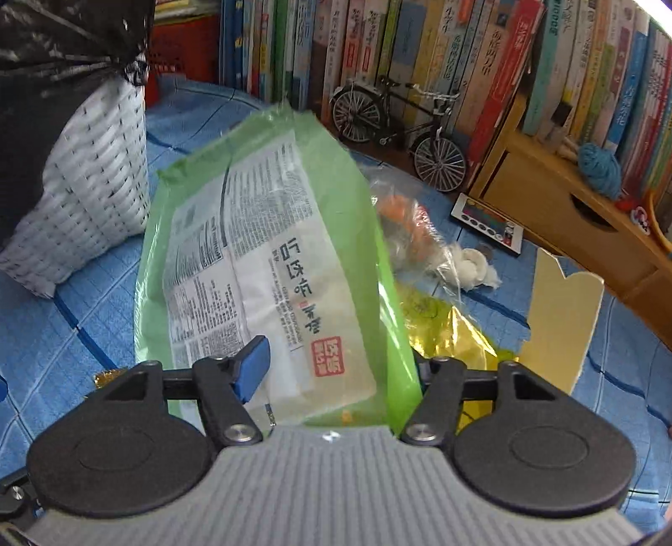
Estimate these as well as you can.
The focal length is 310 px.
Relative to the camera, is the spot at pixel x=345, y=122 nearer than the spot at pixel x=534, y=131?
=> no
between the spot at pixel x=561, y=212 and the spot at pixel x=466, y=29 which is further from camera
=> spot at pixel x=561, y=212
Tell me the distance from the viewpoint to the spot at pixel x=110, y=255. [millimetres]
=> 236
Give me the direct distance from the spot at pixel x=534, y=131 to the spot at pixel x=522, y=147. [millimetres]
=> 39
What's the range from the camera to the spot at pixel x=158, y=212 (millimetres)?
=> 256
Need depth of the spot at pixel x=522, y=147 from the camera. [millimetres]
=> 255
